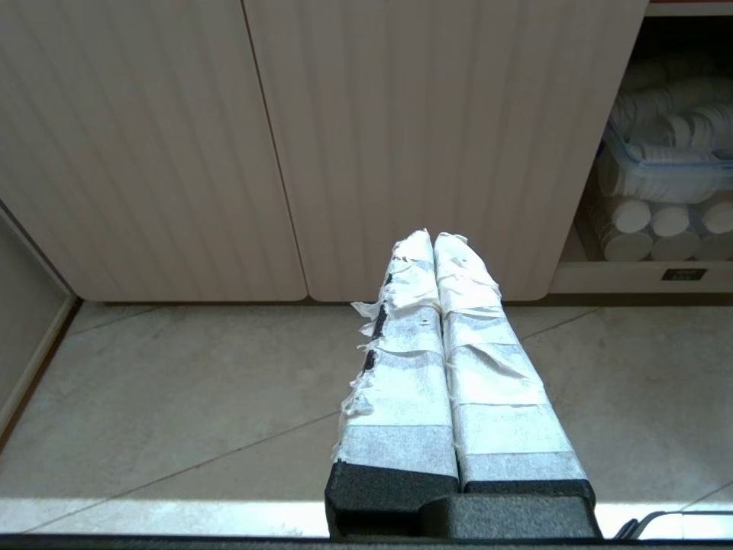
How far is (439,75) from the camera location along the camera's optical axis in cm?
57.3

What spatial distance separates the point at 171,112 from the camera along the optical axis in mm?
628

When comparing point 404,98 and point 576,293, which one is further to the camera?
point 576,293

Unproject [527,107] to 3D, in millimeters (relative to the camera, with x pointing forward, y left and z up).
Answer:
(598, -197, 204)

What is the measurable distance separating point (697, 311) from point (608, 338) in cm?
19.3

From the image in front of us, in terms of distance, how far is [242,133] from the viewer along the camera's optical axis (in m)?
0.645

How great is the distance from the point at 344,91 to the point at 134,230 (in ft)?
1.369

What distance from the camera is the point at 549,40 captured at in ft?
1.761

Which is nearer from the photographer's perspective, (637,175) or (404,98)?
(404,98)

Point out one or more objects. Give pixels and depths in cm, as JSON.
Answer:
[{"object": "closed doors", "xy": [263, 137], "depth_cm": 64.8}, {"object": "floor tiles", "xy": [207, 412], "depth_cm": 82.9}]

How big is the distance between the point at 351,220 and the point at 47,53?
415 millimetres

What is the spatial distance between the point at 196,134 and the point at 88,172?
181 millimetres

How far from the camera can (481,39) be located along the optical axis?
539mm

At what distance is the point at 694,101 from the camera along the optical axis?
0.845m

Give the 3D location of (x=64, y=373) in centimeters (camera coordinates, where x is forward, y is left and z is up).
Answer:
(90.0, 53.2, -17.5)

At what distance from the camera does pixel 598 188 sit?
33.80 inches

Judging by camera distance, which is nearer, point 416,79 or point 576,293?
point 416,79

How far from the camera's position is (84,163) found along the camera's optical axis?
69.8 cm
